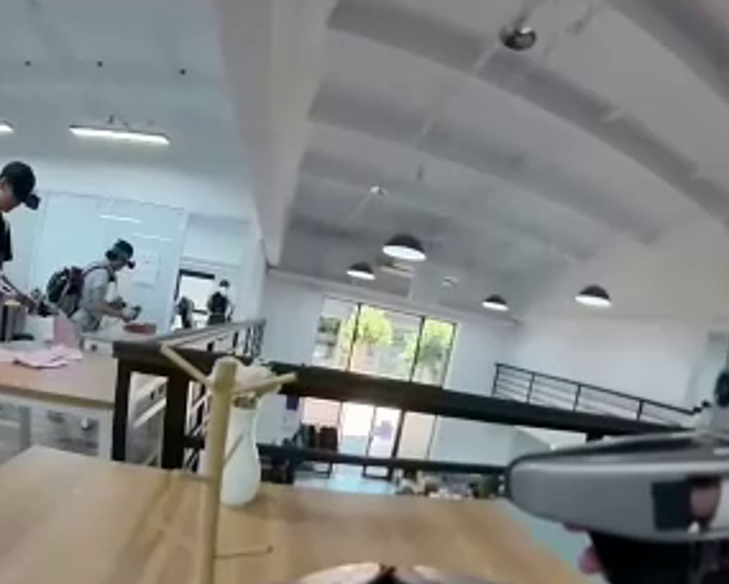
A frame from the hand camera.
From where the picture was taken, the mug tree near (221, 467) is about 35.6 cm away.
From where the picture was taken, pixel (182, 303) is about 428.3 cm away.
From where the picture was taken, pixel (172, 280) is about 502.9 cm away.
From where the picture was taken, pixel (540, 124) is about 405.7 cm away.
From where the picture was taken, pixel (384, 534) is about 66.9 cm away.
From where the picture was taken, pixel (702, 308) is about 451.7 cm away.
